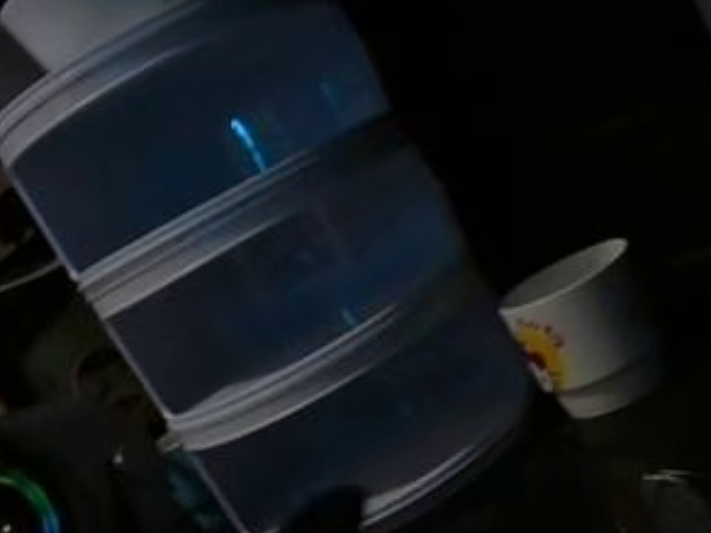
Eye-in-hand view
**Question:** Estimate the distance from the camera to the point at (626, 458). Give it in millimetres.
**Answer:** 478

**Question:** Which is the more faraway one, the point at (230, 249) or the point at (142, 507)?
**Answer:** point at (142, 507)

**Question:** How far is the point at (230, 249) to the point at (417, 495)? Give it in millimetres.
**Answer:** 179

